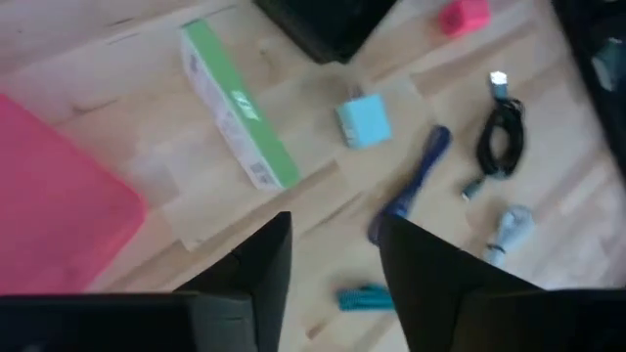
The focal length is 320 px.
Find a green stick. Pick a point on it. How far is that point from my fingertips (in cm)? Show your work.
Where the fingertips would meet: pixel (342, 227), depth ≈ 10.9 cm
Green stick: pixel (240, 116), depth ≈ 19.2 cm
Forward = object depth − fingertip depth = 19.2 − 10.9 = 8.3 cm
Right of the fingertips ≈ -5.3 cm
Down from the fingertips ≈ -5.2 cm
Straight-line distance = √(forward² + right² + down²) = √(8.3² + (-5.3)² + (-5.2)²) = 11.1 cm
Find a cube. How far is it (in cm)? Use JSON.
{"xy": [362, 123], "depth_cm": 29.1}
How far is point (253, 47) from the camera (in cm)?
28.2
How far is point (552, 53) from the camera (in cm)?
43.0
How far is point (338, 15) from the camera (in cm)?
31.1
